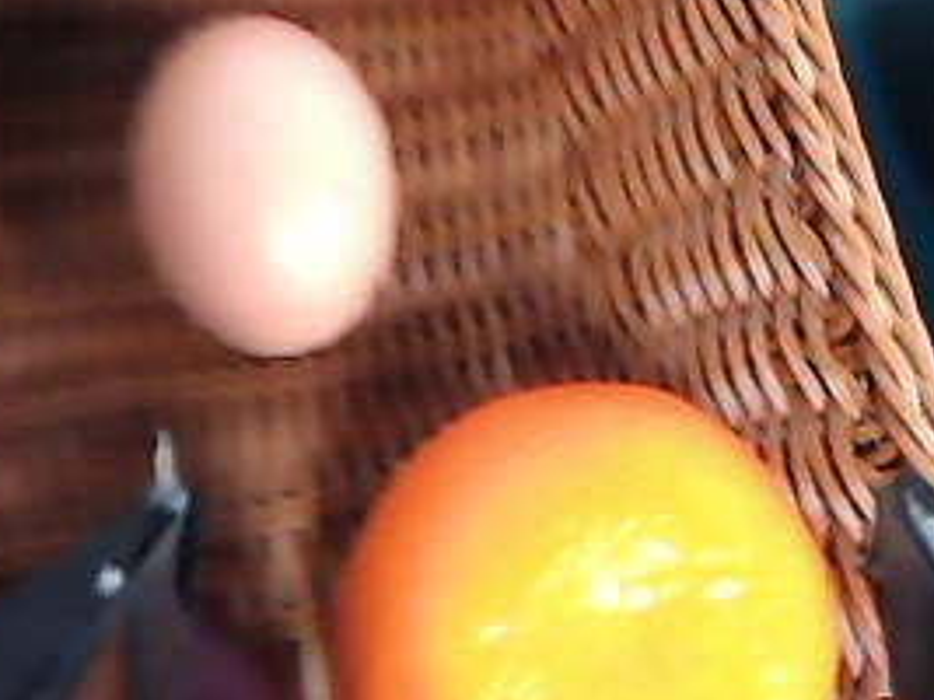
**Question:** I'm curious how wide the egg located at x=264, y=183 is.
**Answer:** approximately 4.5 centimeters

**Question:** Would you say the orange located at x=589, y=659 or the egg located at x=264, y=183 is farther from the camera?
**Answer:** the egg

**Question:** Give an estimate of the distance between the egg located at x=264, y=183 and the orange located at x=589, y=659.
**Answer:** approximately 9.3 centimeters

